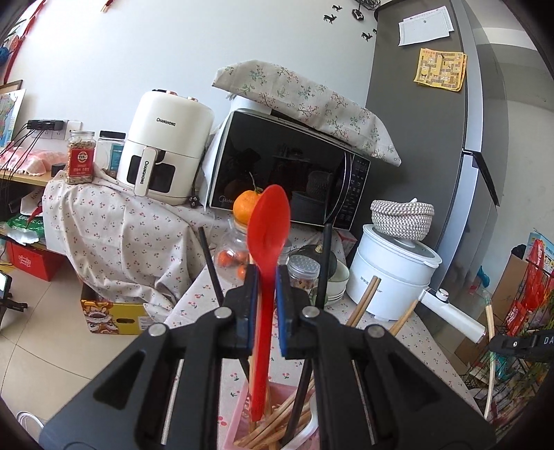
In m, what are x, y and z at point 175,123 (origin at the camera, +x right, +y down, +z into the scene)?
(-0.229, -0.233, 0.456)

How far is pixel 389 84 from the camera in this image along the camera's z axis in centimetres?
70.9

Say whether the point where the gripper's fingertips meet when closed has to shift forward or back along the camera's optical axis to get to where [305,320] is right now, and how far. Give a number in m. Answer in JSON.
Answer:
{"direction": "back", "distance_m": 0.058}

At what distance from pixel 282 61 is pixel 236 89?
0.524 metres

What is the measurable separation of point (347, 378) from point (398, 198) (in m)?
0.783

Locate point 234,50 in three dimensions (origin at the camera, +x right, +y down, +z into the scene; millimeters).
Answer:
(-132, -669, 648)

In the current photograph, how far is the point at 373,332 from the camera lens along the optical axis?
61mm

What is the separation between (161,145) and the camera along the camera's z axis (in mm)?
459

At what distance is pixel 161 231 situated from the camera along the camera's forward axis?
1.530ft

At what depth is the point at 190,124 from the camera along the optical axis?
1.579ft

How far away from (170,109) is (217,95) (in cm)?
32.8

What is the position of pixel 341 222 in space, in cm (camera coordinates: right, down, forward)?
(23.0, 1.4, 63.7)

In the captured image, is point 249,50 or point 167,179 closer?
point 167,179

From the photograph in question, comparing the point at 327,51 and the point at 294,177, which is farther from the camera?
the point at 327,51

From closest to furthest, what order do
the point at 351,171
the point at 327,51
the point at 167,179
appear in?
the point at 167,179
the point at 351,171
the point at 327,51

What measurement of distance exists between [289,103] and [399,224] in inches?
14.77

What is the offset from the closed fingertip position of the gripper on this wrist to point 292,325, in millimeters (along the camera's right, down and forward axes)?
(9, 5, -59)

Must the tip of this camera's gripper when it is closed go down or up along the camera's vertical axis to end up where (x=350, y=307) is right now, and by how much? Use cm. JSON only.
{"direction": "down", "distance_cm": 17.7}

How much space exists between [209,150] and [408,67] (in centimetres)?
89.5

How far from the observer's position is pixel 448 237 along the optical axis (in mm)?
465

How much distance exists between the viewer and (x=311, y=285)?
13.58 inches

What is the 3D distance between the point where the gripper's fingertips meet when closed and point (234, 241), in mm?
312

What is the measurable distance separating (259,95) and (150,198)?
1.194ft

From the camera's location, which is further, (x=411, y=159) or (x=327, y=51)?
(x=327, y=51)

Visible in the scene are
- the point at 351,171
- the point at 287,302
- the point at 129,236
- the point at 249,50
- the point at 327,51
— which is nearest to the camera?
the point at 287,302

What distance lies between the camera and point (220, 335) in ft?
0.221

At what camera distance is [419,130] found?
1.919ft
